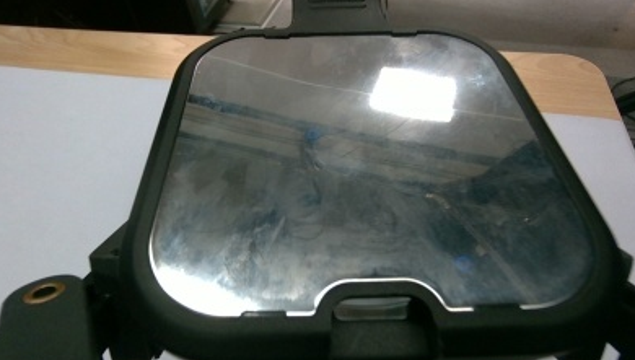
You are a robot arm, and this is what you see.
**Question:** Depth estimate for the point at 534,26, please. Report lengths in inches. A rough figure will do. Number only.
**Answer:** 55

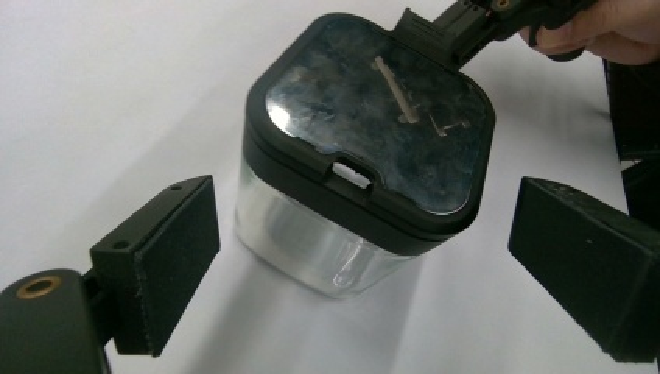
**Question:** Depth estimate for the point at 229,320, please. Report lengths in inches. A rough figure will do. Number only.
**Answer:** 5

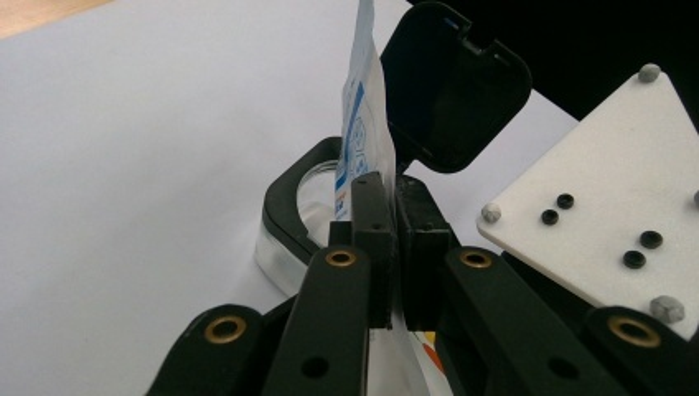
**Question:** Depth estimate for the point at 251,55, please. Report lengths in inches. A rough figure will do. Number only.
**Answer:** 13

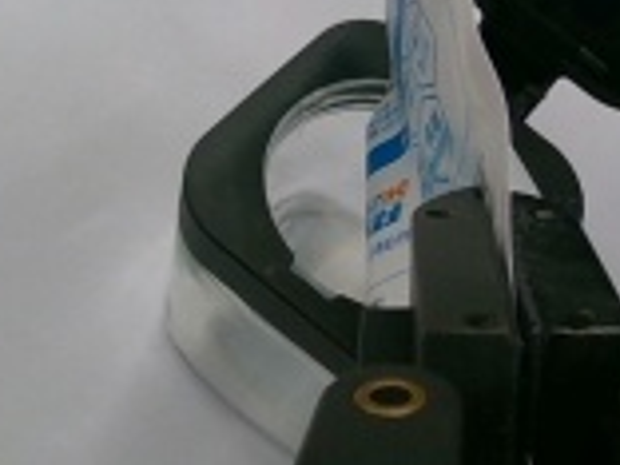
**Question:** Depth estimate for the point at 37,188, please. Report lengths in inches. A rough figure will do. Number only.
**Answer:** 10

